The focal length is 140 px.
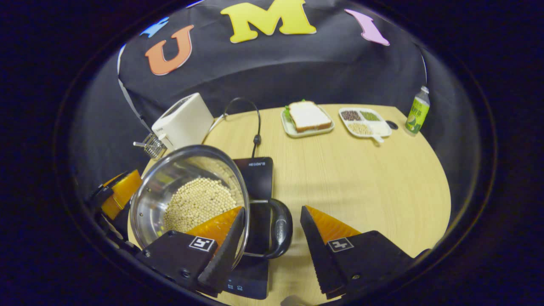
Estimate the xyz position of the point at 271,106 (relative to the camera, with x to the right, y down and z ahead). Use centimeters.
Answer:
(-0.6, -26.7, 60.9)

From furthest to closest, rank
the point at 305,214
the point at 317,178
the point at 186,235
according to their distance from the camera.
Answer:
the point at 317,178 > the point at 305,214 > the point at 186,235

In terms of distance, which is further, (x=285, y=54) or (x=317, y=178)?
(x=285, y=54)

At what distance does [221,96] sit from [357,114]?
1.871ft

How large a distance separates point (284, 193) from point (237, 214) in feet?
0.555

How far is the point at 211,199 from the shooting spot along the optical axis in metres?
0.208

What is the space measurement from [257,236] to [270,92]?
596 millimetres

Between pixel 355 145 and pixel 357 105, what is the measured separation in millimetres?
267

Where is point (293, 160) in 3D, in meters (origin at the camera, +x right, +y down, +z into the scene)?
(0.050, 0.013, 0.333)

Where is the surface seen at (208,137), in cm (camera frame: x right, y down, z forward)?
(-24.0, -8.0, 46.9)

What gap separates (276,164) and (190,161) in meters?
0.199

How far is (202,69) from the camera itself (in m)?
0.423

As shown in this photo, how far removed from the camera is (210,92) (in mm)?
526

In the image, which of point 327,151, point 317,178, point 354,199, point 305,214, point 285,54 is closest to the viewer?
point 305,214

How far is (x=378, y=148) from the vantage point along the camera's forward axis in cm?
29.7

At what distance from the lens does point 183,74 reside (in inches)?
16.50

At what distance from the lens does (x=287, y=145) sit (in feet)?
1.216

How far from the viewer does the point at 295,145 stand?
0.364 m

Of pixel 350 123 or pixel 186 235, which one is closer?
pixel 186 235

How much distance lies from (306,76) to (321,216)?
0.591 m

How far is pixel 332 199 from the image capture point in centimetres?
24.4

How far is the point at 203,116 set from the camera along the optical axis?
1.518 feet

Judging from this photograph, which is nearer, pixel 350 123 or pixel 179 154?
pixel 179 154
